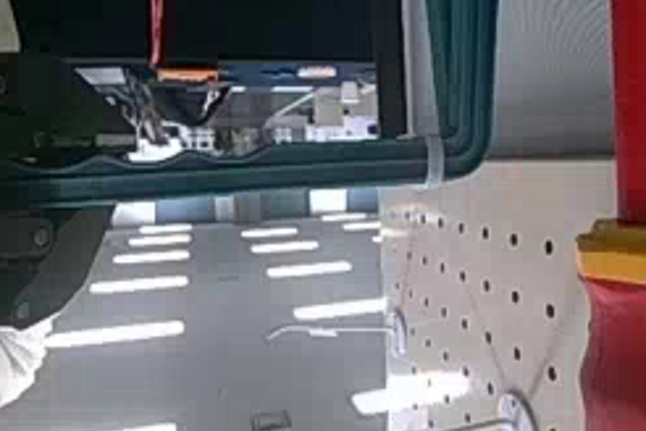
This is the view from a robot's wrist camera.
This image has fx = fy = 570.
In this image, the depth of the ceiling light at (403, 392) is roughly 17.8 in.
